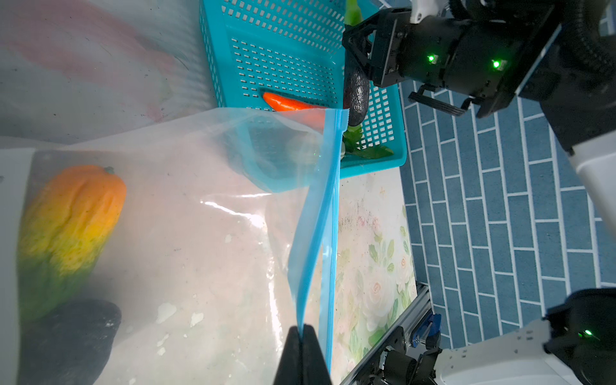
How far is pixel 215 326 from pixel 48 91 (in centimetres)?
27.5

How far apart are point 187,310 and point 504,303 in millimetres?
761

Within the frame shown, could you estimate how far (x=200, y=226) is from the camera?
267mm

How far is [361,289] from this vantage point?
0.47 metres

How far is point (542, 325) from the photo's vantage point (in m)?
0.28

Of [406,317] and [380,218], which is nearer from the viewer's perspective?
[380,218]

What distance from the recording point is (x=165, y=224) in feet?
0.80

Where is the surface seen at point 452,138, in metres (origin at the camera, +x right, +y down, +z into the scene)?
(0.424, -0.185, 0.595)

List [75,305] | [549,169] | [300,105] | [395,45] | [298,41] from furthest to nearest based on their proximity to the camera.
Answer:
[549,169] → [298,41] → [300,105] → [395,45] → [75,305]

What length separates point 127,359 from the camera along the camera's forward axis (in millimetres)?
214

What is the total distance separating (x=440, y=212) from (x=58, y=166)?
78.9cm

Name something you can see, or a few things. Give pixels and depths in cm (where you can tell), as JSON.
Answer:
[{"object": "dark vegetable", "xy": [356, 95], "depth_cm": 27.9}, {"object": "light-blue zipper", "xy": [320, 213]}]

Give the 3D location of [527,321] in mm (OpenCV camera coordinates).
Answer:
(580, 261, 543)

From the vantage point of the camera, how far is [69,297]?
0.627 feet

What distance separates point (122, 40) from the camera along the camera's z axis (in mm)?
229

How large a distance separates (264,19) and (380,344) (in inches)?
24.94

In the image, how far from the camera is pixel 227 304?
0.28 m
